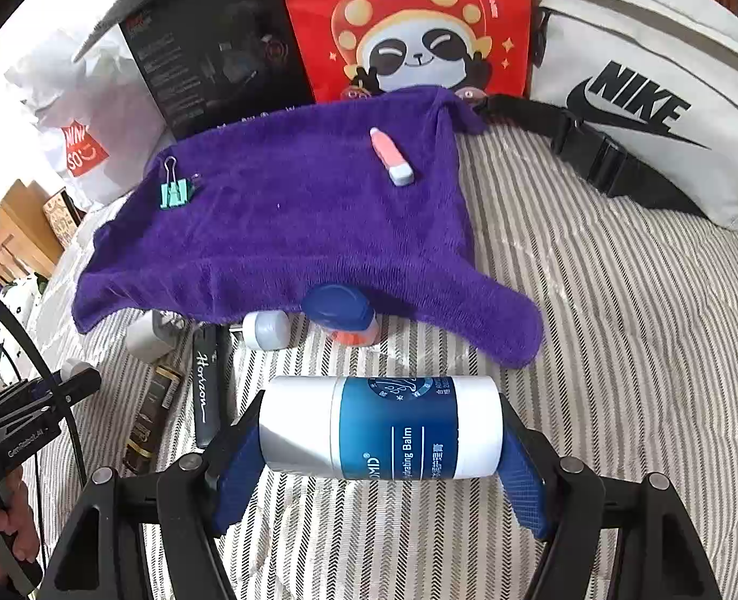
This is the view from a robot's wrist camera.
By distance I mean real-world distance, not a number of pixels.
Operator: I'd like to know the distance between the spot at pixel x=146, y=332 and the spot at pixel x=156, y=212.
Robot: They're about 18.4 cm apart.
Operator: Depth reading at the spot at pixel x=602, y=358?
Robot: It's about 14.7 cm away.
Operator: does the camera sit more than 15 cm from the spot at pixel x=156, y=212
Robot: yes
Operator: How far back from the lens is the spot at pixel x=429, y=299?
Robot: 16.1 cm, roughly.
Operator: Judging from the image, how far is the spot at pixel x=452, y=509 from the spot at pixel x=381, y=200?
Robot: Straight line: 20.1 cm.
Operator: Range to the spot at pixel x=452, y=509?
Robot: Its depth is about 12.6 cm.
